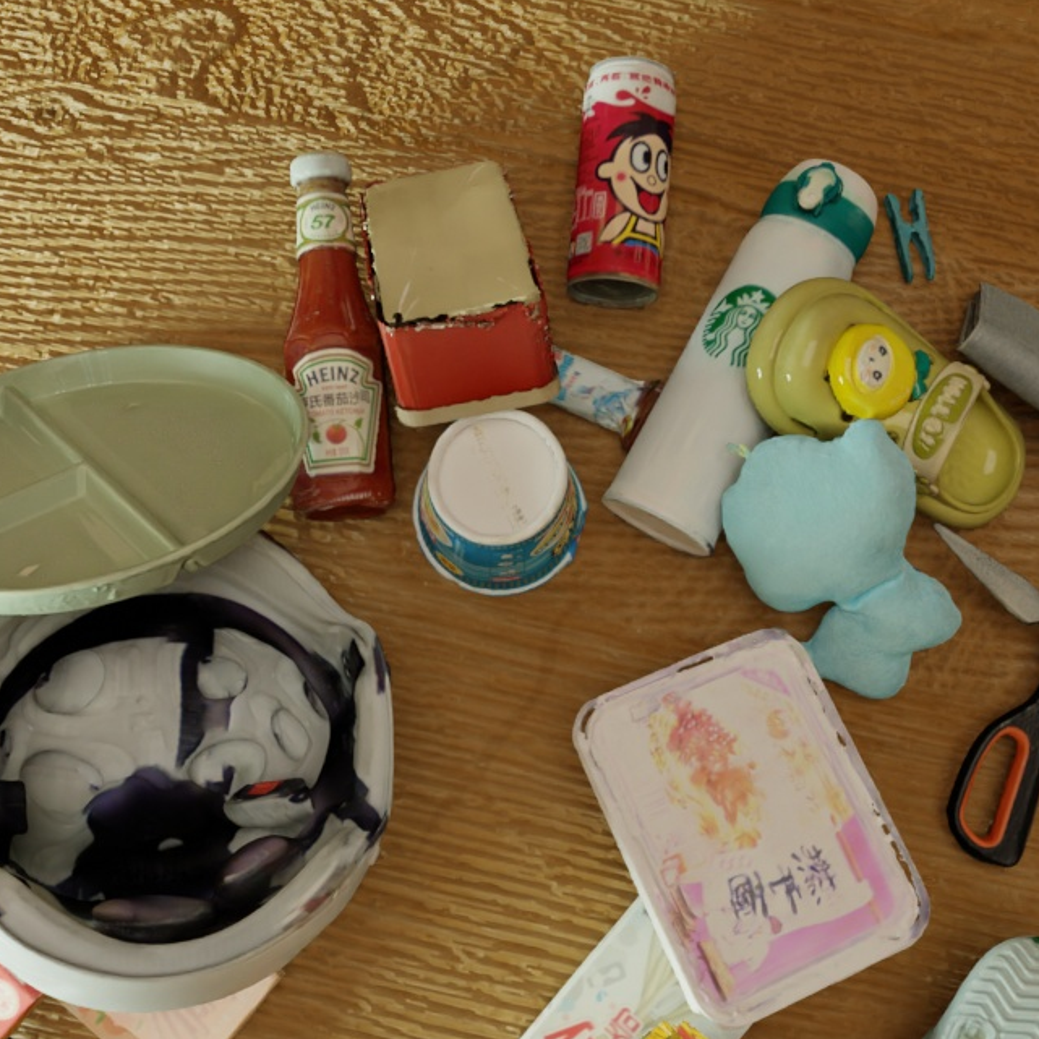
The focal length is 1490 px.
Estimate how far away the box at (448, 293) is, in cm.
77.7
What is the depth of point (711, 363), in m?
0.780
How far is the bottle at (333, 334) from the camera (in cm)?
82.8
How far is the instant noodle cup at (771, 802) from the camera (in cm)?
76.7
